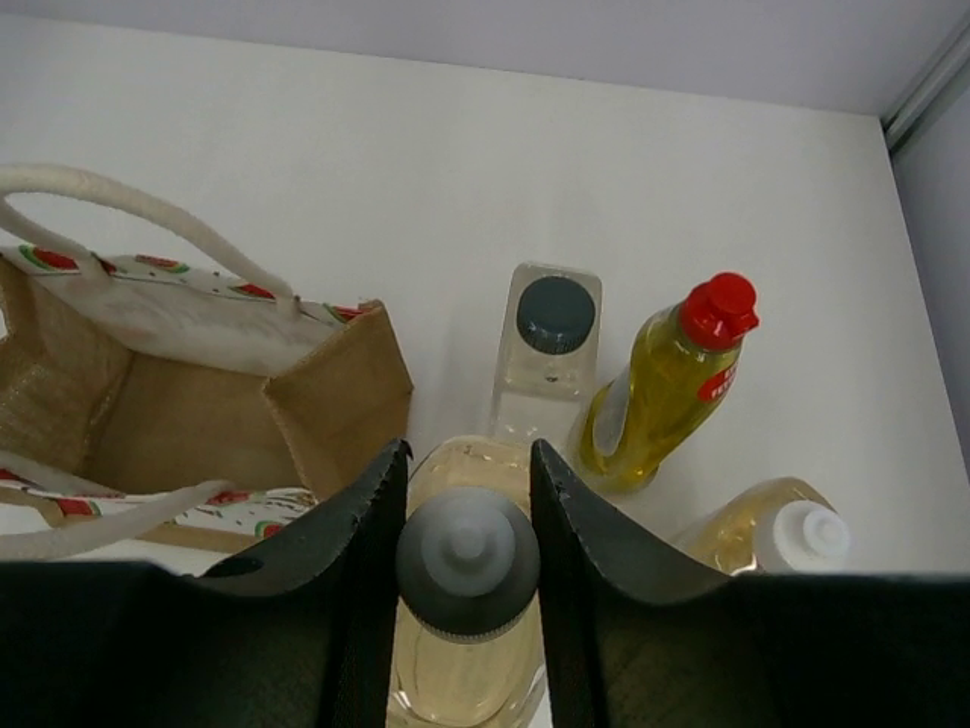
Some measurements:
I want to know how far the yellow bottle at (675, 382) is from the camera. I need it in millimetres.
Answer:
Around 279 mm
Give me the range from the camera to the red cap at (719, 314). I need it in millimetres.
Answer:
Around 248 mm
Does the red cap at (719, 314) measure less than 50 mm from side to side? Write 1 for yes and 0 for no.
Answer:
1
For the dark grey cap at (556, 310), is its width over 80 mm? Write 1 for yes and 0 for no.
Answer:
0
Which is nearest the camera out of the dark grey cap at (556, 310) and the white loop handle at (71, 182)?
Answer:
The white loop handle
